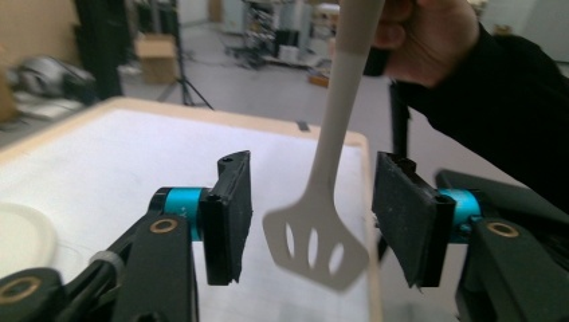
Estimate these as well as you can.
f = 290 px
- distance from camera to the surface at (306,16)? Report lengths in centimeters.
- about 335.7 cm
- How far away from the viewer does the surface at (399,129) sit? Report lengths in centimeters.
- about 28.0 cm
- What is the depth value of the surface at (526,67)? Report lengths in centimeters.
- about 23.9 cm
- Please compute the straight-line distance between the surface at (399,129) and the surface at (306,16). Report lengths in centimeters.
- about 349.0 cm
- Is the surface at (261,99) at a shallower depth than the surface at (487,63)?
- no
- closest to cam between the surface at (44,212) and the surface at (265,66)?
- the surface at (44,212)
